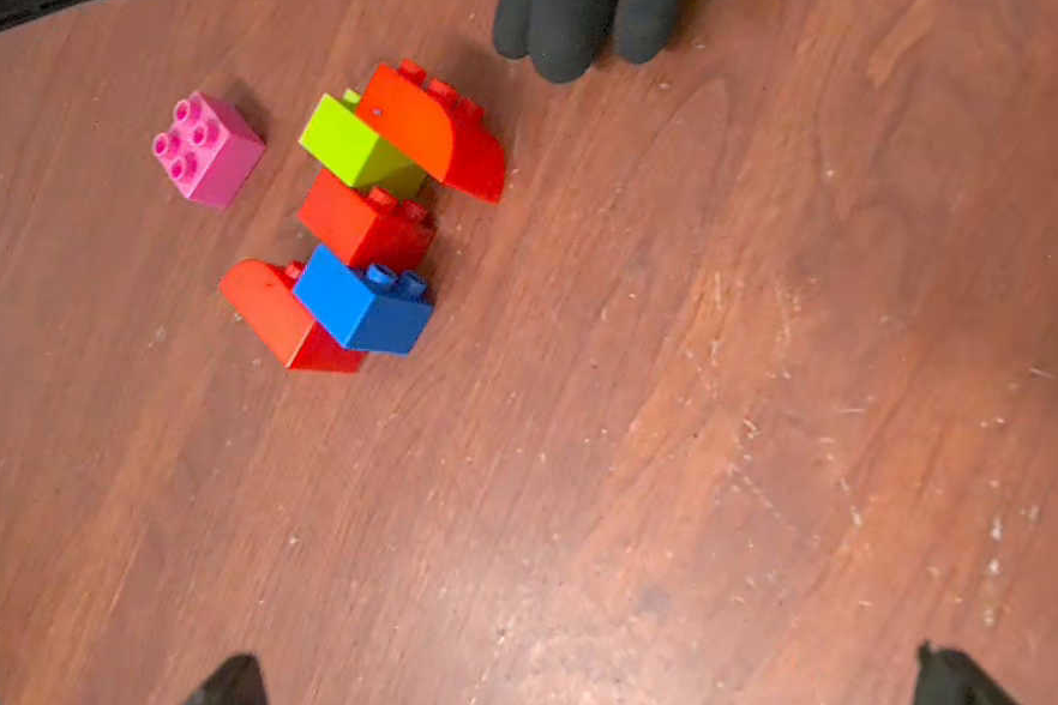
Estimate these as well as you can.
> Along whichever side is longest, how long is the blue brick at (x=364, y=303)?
0.044m.
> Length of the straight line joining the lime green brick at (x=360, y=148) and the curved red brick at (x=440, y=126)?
0.032m.
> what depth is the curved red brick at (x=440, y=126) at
0.257m.
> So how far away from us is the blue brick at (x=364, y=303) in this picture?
0.258m.
